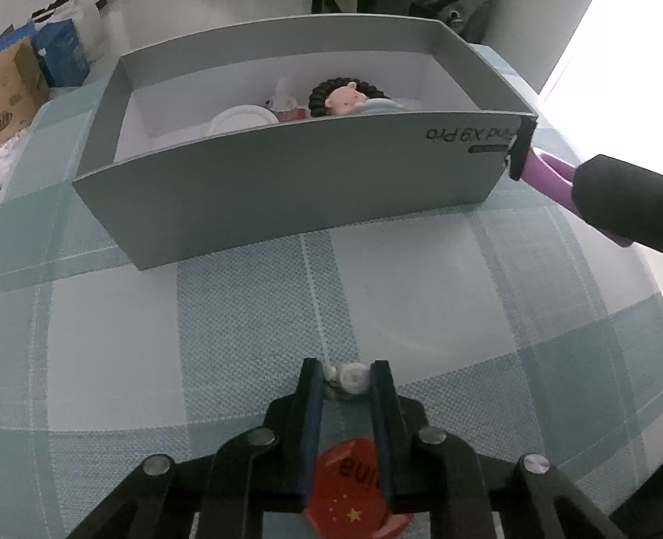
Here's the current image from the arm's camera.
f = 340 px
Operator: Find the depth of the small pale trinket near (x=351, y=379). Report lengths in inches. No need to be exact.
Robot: 5
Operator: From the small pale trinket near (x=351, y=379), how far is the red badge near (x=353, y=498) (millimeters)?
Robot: 44
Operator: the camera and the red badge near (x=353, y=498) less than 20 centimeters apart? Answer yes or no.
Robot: Yes.
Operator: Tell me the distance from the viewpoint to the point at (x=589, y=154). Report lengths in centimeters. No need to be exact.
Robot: 20
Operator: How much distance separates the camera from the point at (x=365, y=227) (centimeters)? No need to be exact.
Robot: 16
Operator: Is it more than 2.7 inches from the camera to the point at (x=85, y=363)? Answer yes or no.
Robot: Yes.
